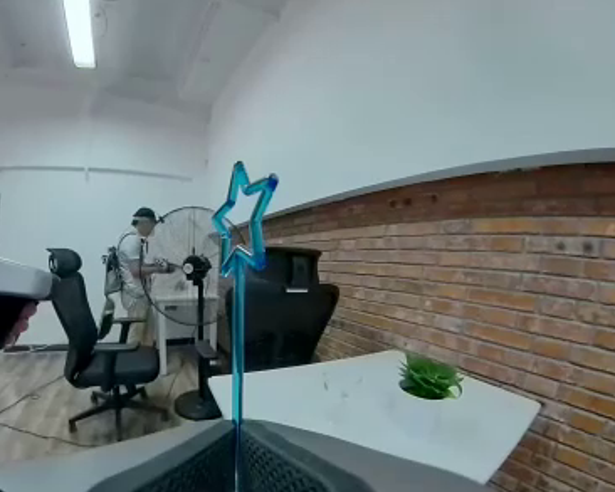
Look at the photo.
pixel <89, 370> depth beyond pixel <12, 282>: 83.8 centimeters
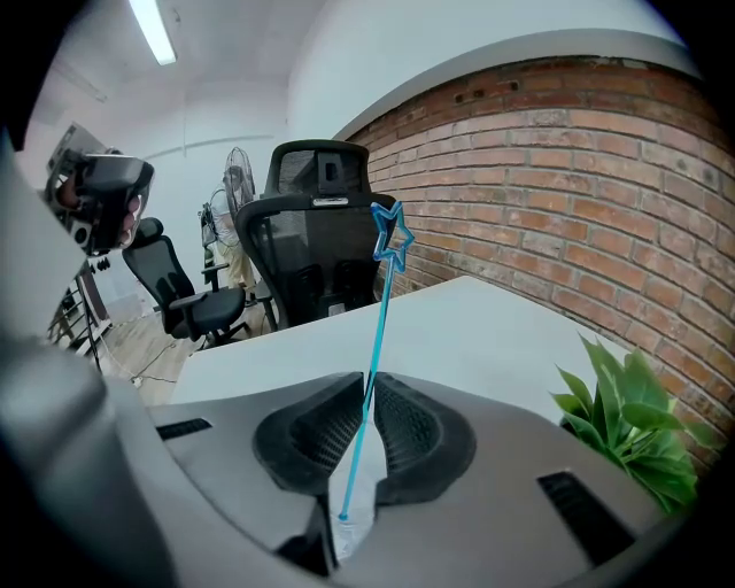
pixel <258, 315> depth beyond pixel <343, 369>: 146.2 centimeters
